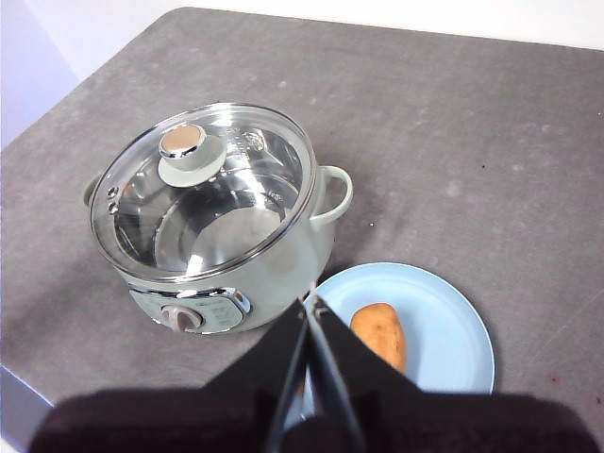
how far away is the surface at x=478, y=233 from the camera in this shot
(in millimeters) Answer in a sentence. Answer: The surface at x=478, y=233 sits about 501mm away.
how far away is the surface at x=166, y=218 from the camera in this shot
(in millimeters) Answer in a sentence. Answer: The surface at x=166, y=218 sits about 516mm away.
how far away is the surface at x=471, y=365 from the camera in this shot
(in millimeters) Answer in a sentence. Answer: The surface at x=471, y=365 sits about 409mm away.
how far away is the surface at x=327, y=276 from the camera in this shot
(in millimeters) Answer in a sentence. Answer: The surface at x=327, y=276 sits about 504mm away.
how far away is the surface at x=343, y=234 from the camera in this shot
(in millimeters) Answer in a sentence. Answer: The surface at x=343, y=234 sits about 536mm away.
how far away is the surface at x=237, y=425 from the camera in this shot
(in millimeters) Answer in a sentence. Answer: The surface at x=237, y=425 sits about 53mm away.
